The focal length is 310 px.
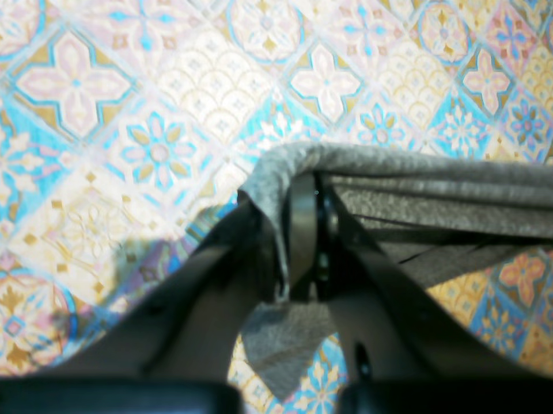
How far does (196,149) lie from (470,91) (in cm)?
35.1

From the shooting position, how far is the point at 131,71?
30.1cm

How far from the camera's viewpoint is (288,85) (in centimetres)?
33.4

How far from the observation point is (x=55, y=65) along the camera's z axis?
0.944 feet

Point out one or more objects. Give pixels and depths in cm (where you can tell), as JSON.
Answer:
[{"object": "table", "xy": [95, 143], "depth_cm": 28.8}, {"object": "t-shirt", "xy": [469, 195]}]

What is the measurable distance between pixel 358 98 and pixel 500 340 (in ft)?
1.175

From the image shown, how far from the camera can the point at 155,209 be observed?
0.966ft

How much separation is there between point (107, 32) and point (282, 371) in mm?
361

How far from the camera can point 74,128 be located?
28.6 cm

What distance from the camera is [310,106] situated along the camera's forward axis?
0.338 m

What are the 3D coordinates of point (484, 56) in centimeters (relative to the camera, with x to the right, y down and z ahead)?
(27.6, -20.0, 39.8)

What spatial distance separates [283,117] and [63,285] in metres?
0.252

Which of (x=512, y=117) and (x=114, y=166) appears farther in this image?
(x=512, y=117)

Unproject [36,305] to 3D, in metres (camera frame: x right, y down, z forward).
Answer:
(-0.195, 0.081, 0.266)

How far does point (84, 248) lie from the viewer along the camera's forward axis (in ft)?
0.914

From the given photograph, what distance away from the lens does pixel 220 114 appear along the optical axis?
0.316 meters

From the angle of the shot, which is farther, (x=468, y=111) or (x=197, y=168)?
(x=468, y=111)
